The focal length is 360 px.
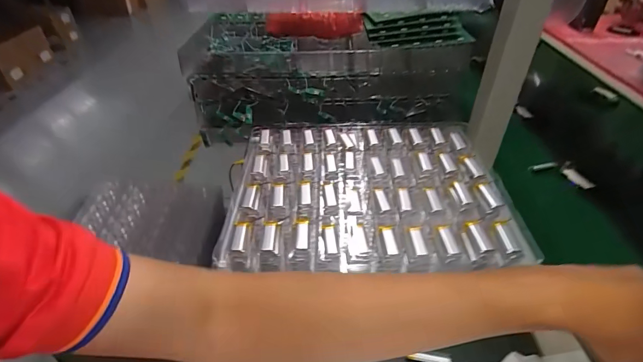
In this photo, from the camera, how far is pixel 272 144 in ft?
1.658

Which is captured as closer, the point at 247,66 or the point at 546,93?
the point at 247,66

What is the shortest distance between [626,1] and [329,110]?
1.121 m

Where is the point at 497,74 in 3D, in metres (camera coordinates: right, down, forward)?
(0.220, -0.134, 0.451)

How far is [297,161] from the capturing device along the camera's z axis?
48.6 cm

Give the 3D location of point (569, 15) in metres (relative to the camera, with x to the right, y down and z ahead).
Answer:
(0.741, -0.496, 1.075)

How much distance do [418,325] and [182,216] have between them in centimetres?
66.8

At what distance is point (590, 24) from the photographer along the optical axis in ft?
3.591

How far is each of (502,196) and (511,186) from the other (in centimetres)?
20.1

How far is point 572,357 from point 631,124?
2.958 ft

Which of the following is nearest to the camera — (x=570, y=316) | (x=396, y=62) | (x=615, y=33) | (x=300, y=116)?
(x=570, y=316)

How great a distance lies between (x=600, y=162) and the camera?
1025mm

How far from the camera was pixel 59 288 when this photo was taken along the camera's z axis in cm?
20.8

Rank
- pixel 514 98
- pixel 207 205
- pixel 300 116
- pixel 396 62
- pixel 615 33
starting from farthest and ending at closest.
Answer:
pixel 615 33, pixel 207 205, pixel 300 116, pixel 396 62, pixel 514 98

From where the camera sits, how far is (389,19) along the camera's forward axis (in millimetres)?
547

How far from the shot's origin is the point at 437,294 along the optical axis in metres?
0.239

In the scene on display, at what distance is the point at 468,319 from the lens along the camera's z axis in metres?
0.233

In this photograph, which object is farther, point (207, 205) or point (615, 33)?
point (615, 33)

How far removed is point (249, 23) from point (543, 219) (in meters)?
0.615

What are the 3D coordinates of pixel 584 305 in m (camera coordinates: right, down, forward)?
(0.157, 0.074, 0.215)

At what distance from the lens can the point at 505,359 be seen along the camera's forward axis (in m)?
0.335

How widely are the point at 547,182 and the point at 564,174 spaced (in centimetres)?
2.6

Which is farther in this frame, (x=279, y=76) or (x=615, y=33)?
(x=615, y=33)
